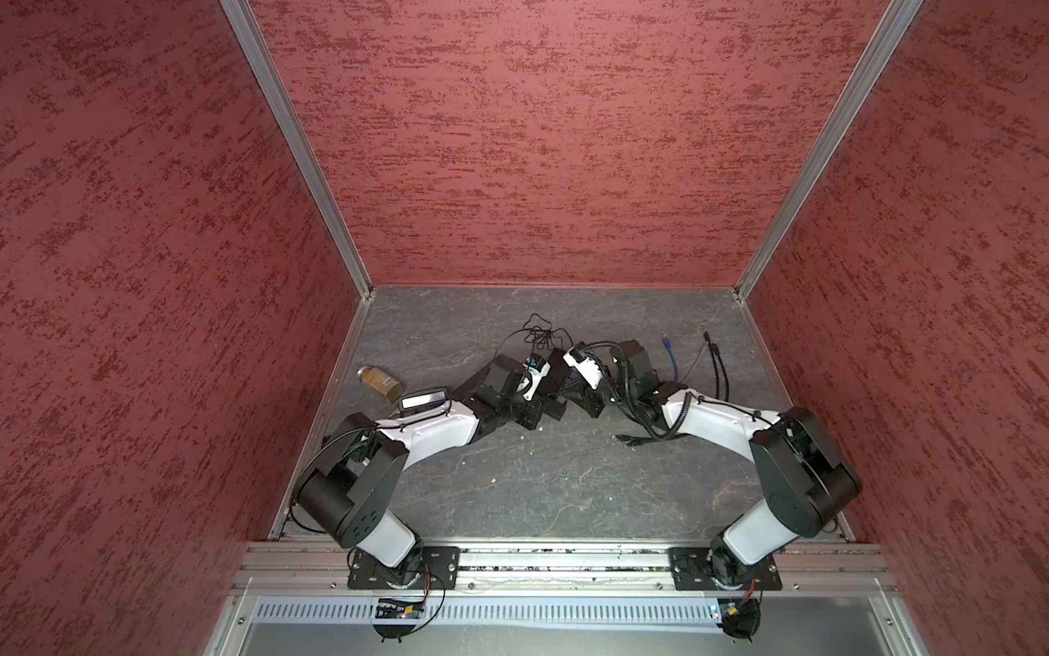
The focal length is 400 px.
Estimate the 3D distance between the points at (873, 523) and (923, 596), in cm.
12.8
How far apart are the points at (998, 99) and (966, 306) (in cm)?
30.8
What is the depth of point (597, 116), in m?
0.87
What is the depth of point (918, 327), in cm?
70.2
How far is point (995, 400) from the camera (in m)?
0.58
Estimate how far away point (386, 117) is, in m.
0.87
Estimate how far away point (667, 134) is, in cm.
90.3
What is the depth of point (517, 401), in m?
0.79
